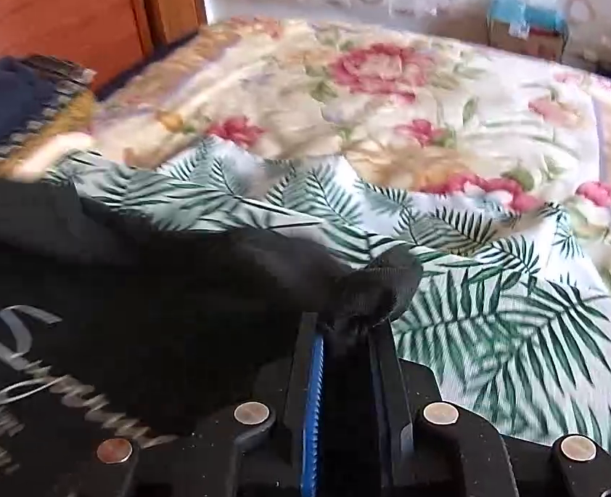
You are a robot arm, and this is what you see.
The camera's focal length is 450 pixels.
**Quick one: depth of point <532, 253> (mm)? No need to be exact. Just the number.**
435

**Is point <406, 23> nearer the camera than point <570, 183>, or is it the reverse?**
point <570, 183>

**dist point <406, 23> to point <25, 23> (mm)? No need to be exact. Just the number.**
1432

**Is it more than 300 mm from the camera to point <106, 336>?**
no

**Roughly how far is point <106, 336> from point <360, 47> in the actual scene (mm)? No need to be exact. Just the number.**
1044

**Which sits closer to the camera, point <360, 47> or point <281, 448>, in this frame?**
point <281, 448>

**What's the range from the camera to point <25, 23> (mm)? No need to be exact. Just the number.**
737

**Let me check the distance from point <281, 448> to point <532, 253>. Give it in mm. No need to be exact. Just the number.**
438

